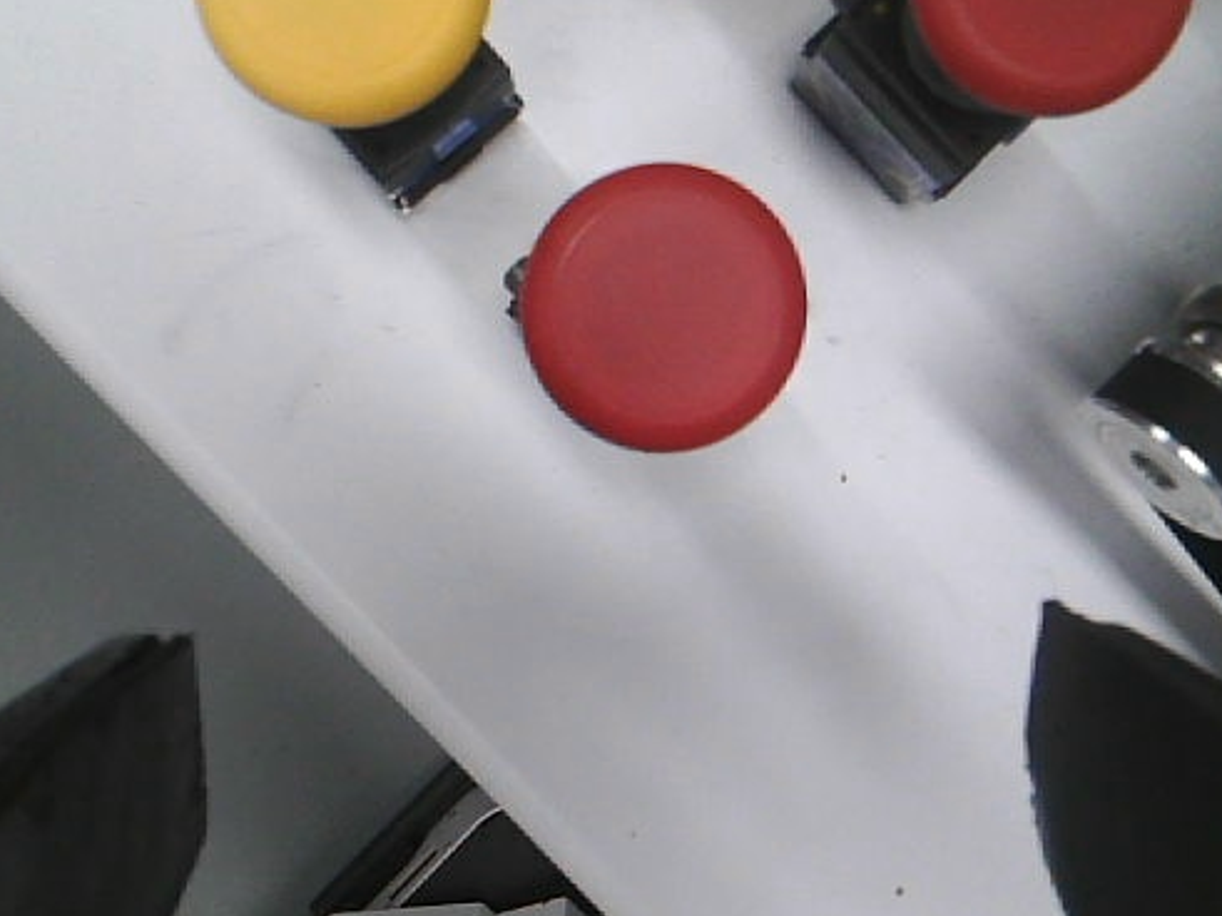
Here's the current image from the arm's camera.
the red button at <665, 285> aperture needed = 1.5 inches.
